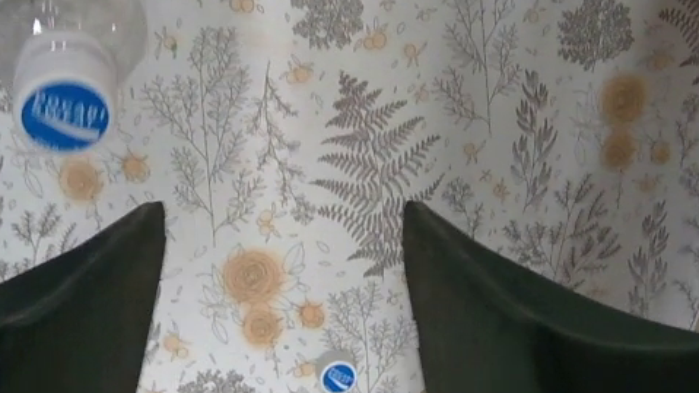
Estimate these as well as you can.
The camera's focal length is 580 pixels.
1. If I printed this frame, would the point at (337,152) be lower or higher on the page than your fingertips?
higher
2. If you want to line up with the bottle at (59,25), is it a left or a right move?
left
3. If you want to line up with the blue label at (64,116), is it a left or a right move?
left
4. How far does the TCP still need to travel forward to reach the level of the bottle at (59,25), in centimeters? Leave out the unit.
6.4
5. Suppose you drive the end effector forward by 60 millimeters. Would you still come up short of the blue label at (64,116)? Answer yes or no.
no
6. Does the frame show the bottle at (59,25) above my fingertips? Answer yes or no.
yes
